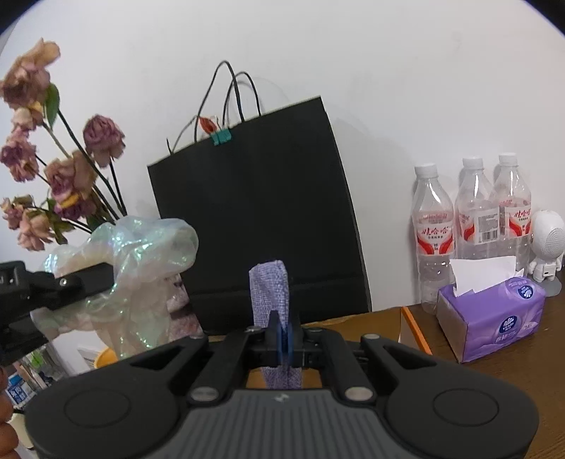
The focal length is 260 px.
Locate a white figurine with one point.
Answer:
(547, 243)

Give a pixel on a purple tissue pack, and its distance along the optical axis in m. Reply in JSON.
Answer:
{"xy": [491, 317], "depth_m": 0.219}

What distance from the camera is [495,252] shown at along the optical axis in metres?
0.285

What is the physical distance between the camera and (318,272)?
11.79 inches

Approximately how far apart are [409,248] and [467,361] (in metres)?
0.198

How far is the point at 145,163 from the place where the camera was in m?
0.440

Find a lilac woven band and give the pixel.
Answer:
(269, 289)

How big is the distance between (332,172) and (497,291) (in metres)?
0.246

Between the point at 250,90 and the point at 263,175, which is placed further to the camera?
the point at 250,90

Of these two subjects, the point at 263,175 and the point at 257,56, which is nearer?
the point at 263,175

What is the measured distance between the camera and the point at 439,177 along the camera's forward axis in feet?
1.068

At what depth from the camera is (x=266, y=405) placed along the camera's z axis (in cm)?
5.1

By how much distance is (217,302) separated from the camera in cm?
35.7

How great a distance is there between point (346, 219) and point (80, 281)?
0.792 ft

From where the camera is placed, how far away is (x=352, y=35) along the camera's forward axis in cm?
27.3

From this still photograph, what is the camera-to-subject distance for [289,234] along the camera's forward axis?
0.292 meters

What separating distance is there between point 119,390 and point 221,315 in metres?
0.322

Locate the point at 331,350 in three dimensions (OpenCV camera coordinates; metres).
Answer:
(0.016, 0.031, 0.081)

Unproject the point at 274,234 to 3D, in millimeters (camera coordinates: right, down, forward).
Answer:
(-9, -24, 298)

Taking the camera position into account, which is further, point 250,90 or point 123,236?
point 250,90

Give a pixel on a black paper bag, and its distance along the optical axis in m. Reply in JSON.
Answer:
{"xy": [257, 212], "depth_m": 0.294}
